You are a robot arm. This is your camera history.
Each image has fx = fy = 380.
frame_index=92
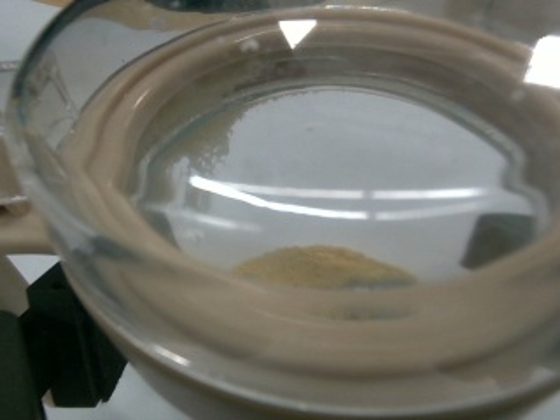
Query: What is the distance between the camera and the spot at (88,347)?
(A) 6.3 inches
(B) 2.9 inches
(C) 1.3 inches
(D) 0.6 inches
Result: (B)
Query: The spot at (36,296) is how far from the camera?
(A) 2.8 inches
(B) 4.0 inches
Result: (A)
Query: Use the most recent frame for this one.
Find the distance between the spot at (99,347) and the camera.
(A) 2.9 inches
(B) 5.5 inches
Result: (A)
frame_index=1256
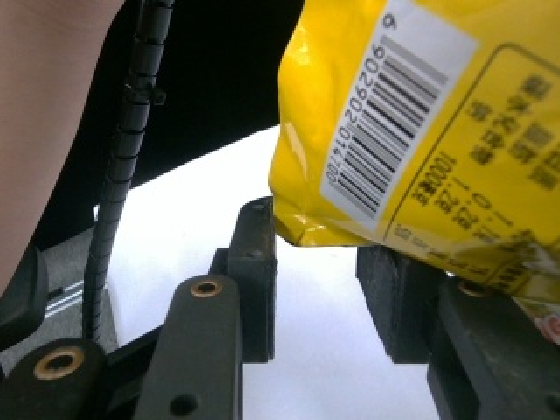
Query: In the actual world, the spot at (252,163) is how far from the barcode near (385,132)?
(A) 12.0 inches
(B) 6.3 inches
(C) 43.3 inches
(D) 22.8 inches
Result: (A)
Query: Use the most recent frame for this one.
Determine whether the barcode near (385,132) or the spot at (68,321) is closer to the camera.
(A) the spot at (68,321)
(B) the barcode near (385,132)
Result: (B)
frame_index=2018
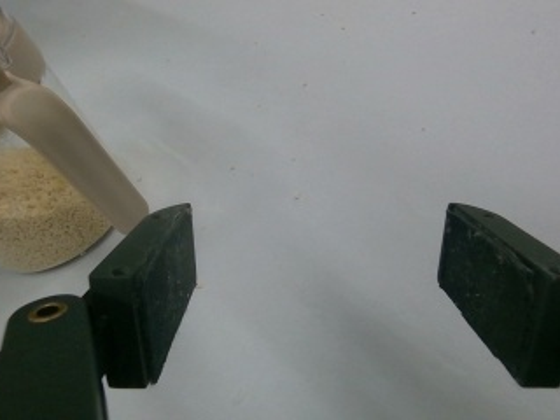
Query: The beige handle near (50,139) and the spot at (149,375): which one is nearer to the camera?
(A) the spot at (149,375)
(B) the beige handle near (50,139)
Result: (A)
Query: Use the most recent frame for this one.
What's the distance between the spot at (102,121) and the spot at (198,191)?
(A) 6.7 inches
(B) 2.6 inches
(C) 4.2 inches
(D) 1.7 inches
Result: (C)
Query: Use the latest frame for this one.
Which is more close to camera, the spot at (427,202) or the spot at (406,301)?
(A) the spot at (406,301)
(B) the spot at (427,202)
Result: (A)
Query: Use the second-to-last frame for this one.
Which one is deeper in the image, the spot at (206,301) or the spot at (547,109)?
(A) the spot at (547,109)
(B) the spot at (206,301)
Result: (B)
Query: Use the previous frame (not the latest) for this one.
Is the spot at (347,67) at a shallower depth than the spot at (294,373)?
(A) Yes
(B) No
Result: (A)
